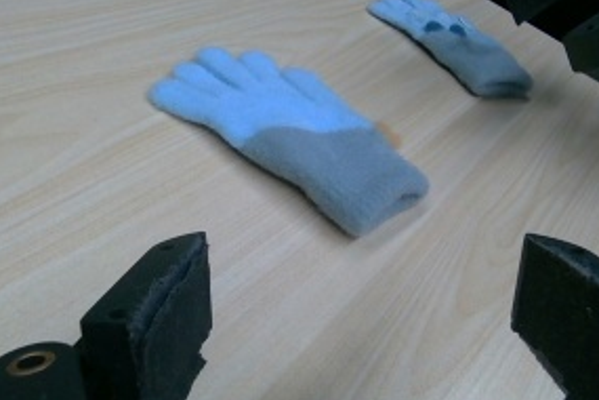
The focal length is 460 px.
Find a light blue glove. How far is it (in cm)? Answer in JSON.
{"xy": [272, 110], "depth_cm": 21.8}
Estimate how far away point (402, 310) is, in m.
0.18
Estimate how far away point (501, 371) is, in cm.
17.5
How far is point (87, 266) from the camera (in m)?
0.15
